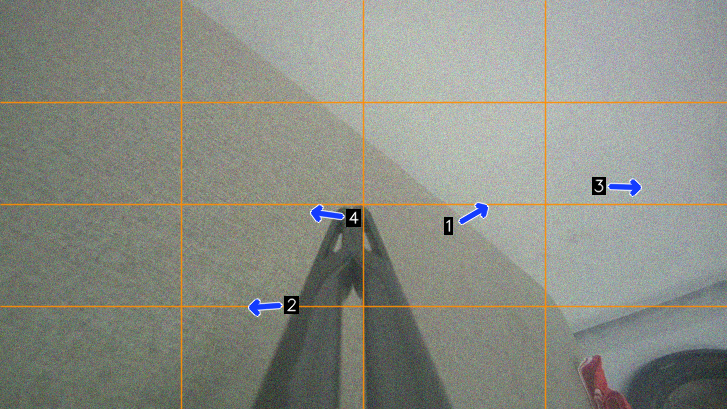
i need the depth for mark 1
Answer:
73.7 cm
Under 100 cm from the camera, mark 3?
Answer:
yes
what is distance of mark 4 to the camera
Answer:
25.7 cm
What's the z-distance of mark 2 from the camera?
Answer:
17.4 cm
